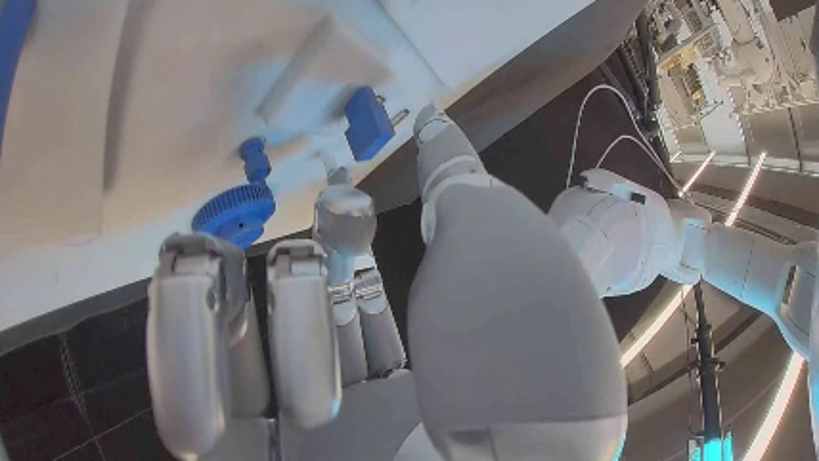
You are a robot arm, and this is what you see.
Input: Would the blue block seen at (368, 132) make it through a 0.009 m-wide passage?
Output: No
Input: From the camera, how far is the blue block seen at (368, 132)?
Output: 0.124 m
